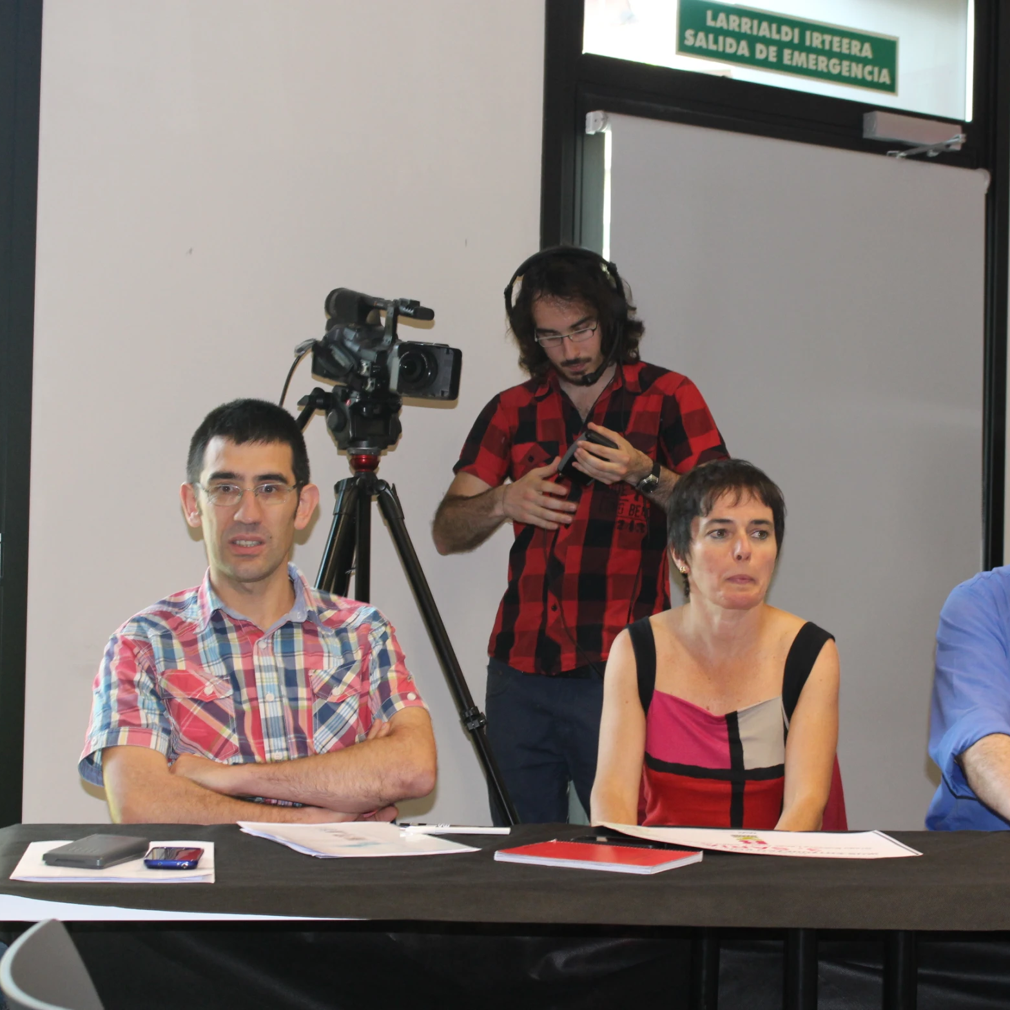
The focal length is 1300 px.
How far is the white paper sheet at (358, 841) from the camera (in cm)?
147.9
